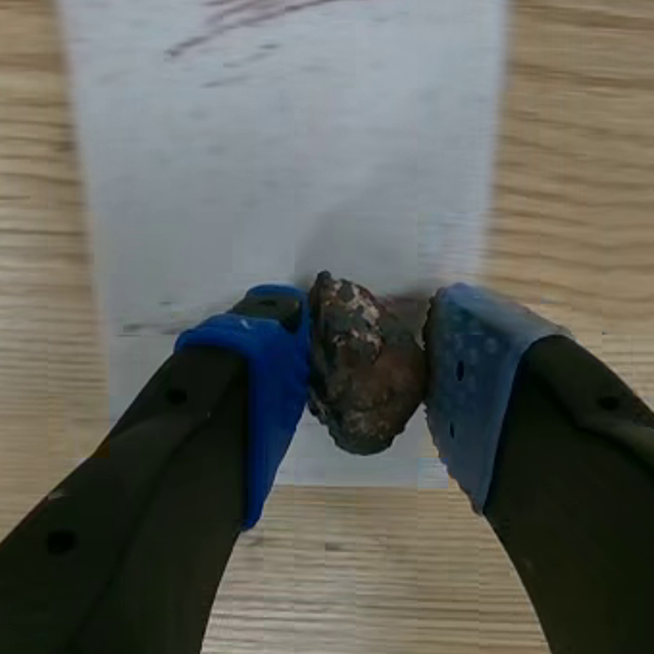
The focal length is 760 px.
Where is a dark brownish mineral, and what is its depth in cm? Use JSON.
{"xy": [368, 362], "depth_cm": 13.0}
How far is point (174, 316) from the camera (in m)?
0.13
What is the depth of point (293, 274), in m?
0.12
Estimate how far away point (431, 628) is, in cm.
16.5
